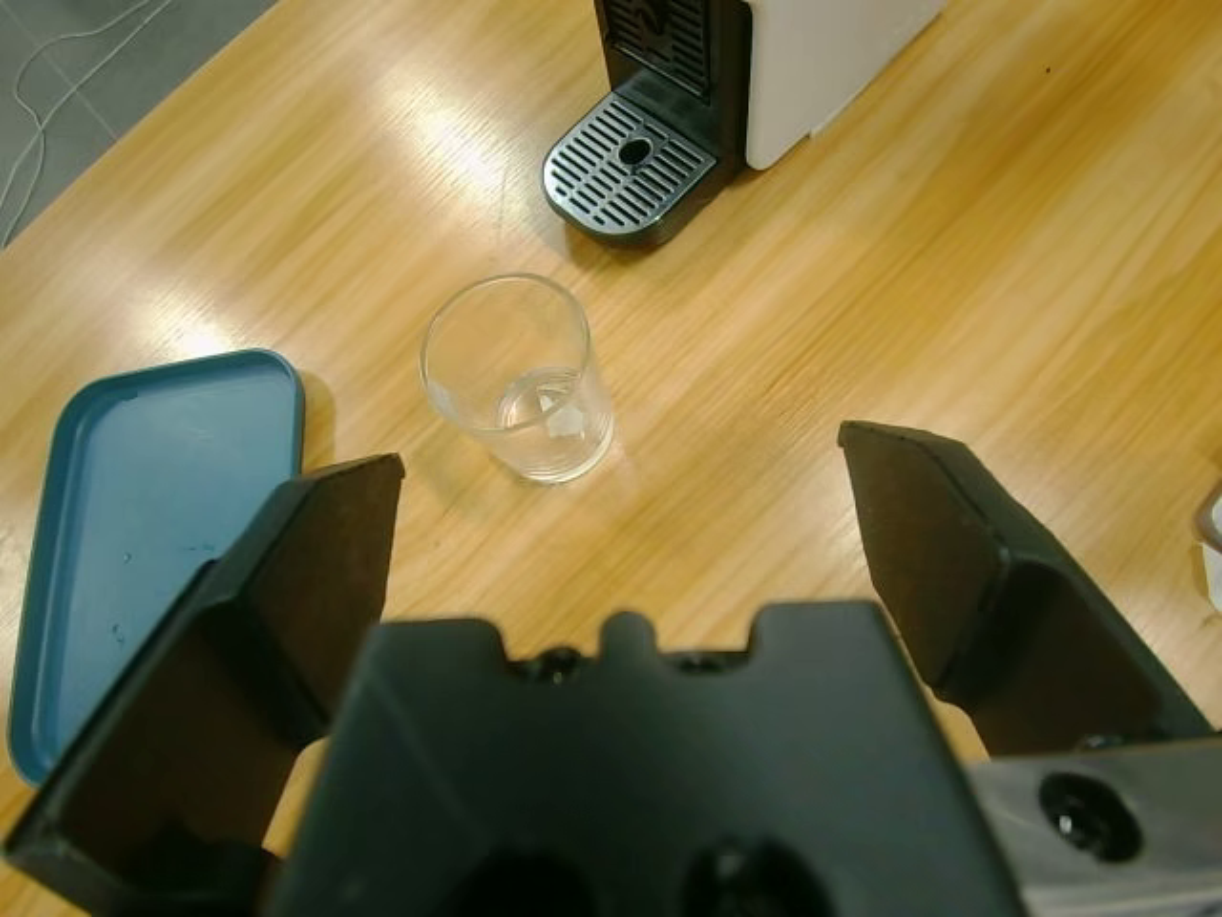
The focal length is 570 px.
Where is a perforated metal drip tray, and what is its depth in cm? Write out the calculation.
Pixel: (621, 170)
Endpoints: (589, 231), (660, 120)
Apparent size = sqrt((660 - 589)^2 + (231 - 120)^2) = 132 px
Actual size ≈ 7.7 cm
Depth = focal length * actual size / apparent size = 570 * 7.7 / 132 = 33.2 cm
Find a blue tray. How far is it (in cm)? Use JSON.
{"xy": [167, 453], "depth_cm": 34.0}
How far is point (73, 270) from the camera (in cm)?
39.7
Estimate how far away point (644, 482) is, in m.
0.293
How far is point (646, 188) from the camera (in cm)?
30.8
